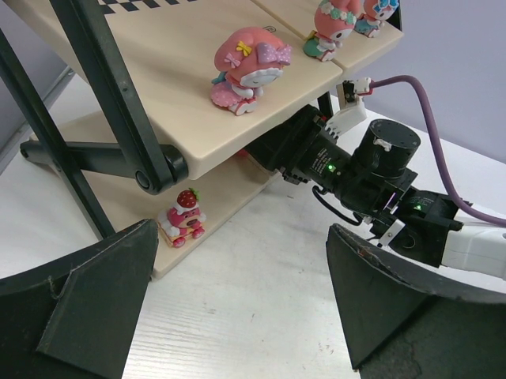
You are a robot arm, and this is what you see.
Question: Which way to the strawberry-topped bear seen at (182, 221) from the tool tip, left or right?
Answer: Left

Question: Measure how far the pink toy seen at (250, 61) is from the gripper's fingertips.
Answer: 10.9 centimeters

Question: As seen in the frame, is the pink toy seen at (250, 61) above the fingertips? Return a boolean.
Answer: True

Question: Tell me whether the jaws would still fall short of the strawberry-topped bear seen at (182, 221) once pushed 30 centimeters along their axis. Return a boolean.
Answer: False

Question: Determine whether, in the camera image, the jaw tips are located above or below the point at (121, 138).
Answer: Below

